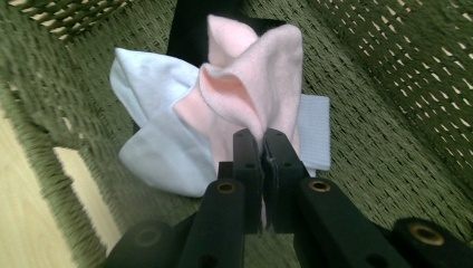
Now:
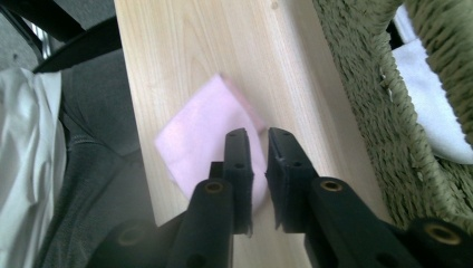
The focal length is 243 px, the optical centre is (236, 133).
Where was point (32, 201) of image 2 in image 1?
out of view
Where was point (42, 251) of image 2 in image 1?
out of view
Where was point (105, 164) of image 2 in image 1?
out of view
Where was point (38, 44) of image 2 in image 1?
out of view
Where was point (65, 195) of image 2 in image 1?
out of view
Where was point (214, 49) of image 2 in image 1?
[24, 155]
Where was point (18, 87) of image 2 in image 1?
out of view
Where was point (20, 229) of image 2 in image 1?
out of view
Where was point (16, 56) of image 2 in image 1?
out of view
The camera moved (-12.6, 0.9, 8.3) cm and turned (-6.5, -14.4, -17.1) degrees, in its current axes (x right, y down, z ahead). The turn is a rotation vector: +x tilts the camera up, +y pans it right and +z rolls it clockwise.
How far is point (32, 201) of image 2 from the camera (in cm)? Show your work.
Same point in image 1: out of view, so can't triangulate
Depth by eye ≈ 27.0 cm
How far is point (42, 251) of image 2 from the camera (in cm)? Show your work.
Same point in image 1: out of view, so can't triangulate
Depth by eye ≈ 29.0 cm
